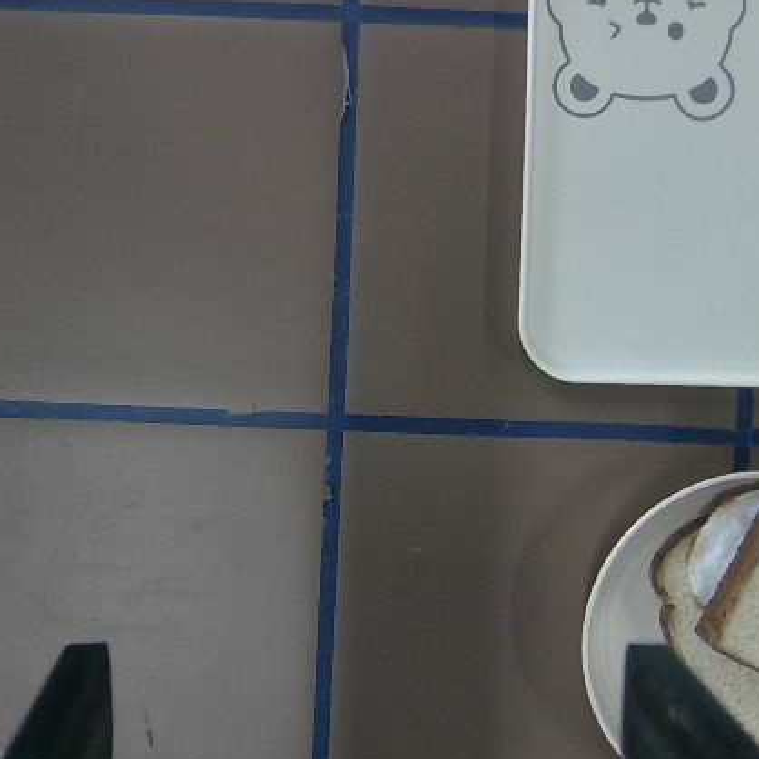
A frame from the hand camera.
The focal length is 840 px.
(1) Robot self-check: advance 10 centimetres in gripper direction; still short of the plate located at (623, 605)? Return a boolean.
Solution: true
(2) Compared with the jaws, is the plate located at (623, 605) on the left or the right?
Solution: Looks like right.
